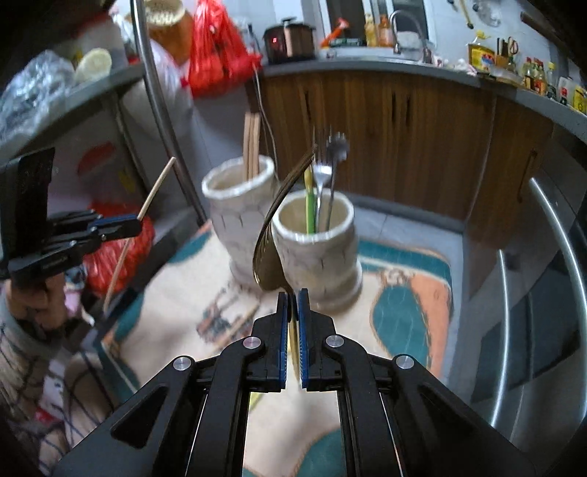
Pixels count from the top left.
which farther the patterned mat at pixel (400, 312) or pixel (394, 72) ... pixel (394, 72)
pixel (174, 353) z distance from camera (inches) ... 9.4
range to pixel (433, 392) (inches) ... 1.9
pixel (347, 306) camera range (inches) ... 10.6
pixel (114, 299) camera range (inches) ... 15.1
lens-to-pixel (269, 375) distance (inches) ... 2.6
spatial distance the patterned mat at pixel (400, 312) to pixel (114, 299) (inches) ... 22.0
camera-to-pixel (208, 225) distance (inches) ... 16.9
